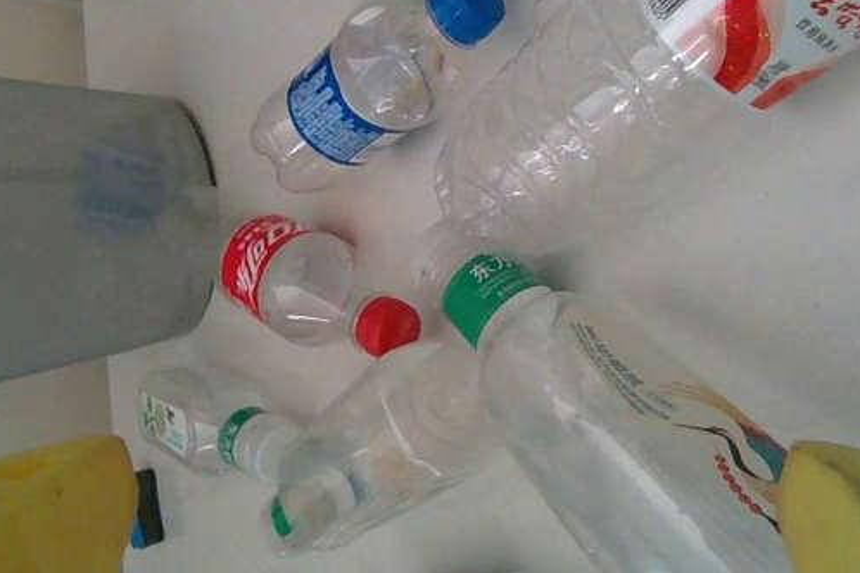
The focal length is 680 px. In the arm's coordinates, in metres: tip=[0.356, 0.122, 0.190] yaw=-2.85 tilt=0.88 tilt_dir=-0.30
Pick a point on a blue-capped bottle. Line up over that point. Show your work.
Blue-capped bottle: at (391, 64)
Going straight down, the gripper lands at: (843, 329)
Error right in the image: about -0.169 m
Error up in the image: about 0.102 m
Image right, in the arm's axes = (cos(yaw), sin(yaw)) = (cos(-2.85), sin(-2.85)) = (-0.958, -0.287)
Image up, in the arm's axes = (-sin(yaw), cos(yaw)) = (0.287, -0.958)
Move = error right * image right + error up * image up = -0.169 * (-0.958, -0.287) + 0.102 * (0.287, -0.958) = (0.191, -0.049) m
Target = tip + move = (0.356, 0.122) + (0.191, -0.049) = (0.547, 0.073) m
Length of the move = sqrt(0.191^2 + (-0.049)^2) = 0.197 m
Lined up before the move (within 0.02 m)? 0.197 >= 0.02, so no
